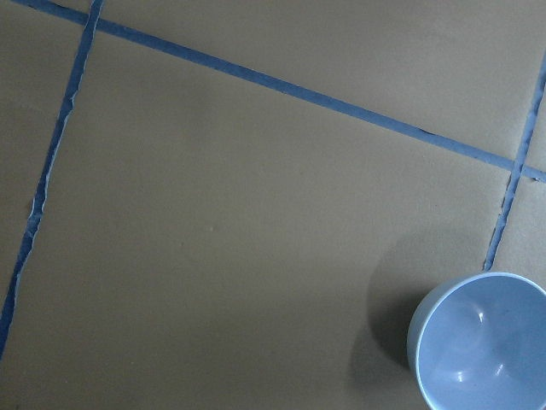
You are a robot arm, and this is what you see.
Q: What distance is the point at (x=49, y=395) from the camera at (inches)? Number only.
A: 13.0
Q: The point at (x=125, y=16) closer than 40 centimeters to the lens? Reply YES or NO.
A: YES
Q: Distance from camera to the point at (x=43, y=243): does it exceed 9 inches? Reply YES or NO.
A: YES
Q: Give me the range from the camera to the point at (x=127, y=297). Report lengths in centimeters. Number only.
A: 33.6
